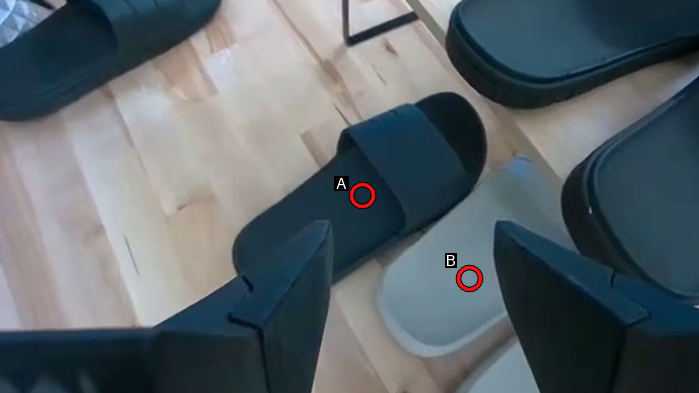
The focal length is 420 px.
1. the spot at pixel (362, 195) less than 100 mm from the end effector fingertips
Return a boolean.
false
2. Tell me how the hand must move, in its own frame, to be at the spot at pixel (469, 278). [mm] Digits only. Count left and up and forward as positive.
[-53, -138, +178]
